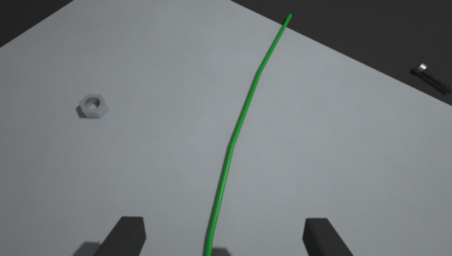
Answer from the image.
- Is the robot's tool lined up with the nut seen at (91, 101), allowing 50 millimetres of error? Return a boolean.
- False
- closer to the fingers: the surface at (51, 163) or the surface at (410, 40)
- The surface at (51, 163)
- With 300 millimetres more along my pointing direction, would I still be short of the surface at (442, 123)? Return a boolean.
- False
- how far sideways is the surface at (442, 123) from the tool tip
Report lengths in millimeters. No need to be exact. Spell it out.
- Right by two hundred thirty millimetres
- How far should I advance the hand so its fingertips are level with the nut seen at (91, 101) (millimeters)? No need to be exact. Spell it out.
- Eighty-nine millimetres
